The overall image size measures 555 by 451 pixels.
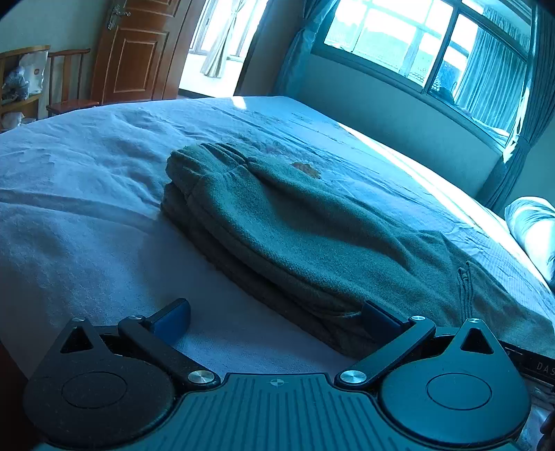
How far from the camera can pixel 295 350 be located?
0.141 m

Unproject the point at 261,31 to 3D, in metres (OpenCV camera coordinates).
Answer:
(-0.114, -1.513, 1.417)

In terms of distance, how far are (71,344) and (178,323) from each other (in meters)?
0.057

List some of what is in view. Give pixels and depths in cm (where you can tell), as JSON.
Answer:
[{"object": "window", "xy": [433, 44]}, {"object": "pants", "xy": [277, 226], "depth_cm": 21.2}]

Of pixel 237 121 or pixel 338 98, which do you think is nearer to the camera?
pixel 237 121

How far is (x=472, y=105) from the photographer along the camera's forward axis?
147.2 cm

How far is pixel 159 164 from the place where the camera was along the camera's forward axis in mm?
265

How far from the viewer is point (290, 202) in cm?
24.0

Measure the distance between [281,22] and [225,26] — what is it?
2066 mm

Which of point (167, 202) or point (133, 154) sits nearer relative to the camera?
point (167, 202)

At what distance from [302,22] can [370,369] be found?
1842mm

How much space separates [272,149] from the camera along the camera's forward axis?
1.493 ft

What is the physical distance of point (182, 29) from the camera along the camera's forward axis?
156.8 cm

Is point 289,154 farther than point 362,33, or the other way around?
point 362,33

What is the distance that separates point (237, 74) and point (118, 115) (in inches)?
130.77

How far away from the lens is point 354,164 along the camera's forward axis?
0.549m

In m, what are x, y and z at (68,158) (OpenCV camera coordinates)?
(-0.234, -0.093, 0.209)

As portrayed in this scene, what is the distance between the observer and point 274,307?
0.160 m
